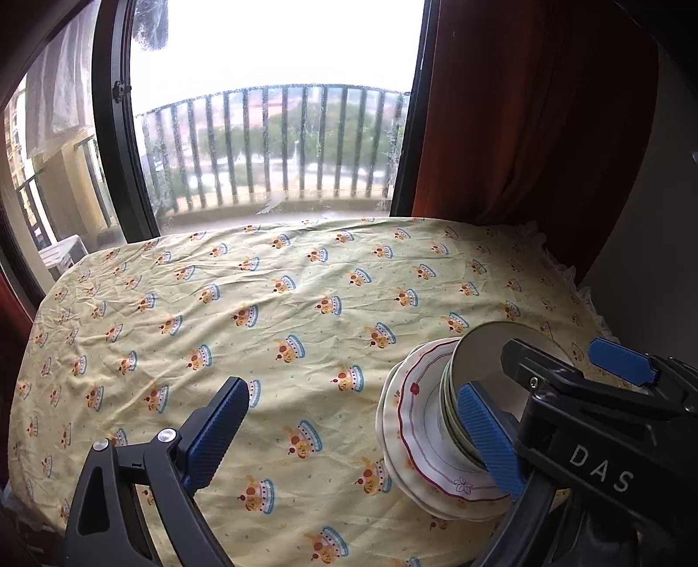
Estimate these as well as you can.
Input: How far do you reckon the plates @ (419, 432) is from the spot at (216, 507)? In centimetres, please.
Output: 21.3 cm.
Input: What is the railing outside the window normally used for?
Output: Preventing falls from the balcony
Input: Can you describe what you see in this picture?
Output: A table with a yellow patterned cloth holds a stack of plates and bowls, with black and blue gripper parts in front and a balcony railing seen through the window behind.
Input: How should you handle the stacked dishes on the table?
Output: Grip gently and keep them level
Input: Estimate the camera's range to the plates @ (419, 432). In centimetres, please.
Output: 22.2 cm.
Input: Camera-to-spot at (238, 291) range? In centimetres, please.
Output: 38.0 cm.
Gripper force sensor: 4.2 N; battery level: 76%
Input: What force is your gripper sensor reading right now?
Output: My gripper force sensor reads 4.2 N.
